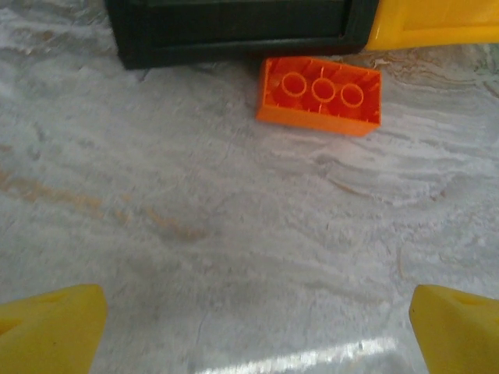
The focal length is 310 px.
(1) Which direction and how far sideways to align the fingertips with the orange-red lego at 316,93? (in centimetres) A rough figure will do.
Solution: I'd say 3 cm to the right.
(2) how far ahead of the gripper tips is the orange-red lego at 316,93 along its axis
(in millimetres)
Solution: 99 mm in the pointing direction.
